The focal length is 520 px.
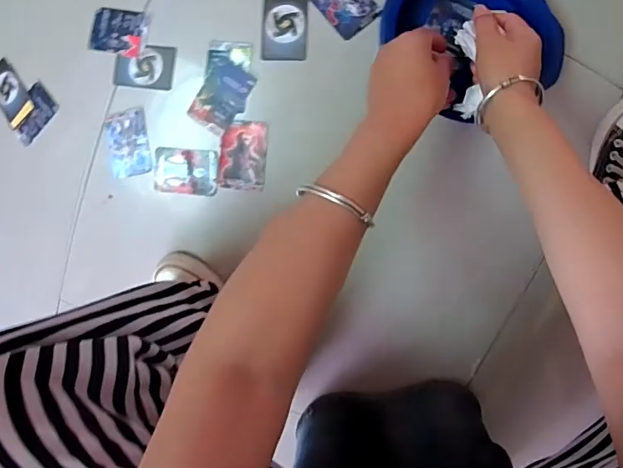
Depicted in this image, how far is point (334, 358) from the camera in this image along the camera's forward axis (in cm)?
65.8

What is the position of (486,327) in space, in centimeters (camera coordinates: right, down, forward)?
(23.2, 12.7, 65.3)

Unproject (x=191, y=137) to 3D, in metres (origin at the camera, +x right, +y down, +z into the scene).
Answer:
(-0.151, -0.119, 0.624)

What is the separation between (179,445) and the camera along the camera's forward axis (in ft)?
0.795

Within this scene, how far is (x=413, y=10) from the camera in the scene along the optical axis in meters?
0.517

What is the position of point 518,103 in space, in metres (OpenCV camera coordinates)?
(0.161, -0.102, 0.370)

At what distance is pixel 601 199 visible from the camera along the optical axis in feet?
0.986

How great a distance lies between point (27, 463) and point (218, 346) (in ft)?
0.533

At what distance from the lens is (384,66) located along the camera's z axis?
0.396m

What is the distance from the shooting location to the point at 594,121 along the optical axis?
57.1 centimetres

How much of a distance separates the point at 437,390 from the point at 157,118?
0.510m

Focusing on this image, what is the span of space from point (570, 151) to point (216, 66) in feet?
1.401

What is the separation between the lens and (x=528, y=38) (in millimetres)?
393

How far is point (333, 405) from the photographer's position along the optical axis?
25.80 inches

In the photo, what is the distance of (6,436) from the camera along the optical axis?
10.95 inches
